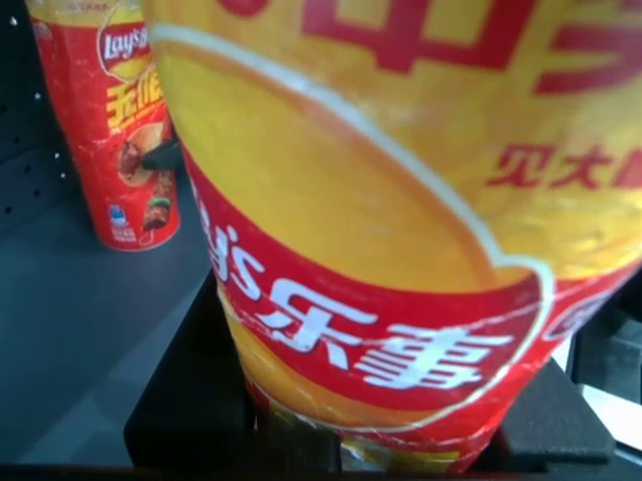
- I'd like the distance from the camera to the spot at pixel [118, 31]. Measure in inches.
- 9.0 inches
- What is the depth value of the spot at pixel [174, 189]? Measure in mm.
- 338 millimetres
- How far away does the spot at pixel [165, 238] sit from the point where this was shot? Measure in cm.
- 34.3 centimetres
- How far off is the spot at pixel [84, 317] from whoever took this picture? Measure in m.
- 0.282 metres
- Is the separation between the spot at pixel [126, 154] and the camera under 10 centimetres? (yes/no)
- no
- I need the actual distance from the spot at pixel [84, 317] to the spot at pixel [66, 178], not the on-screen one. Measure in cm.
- 14.1 centimetres
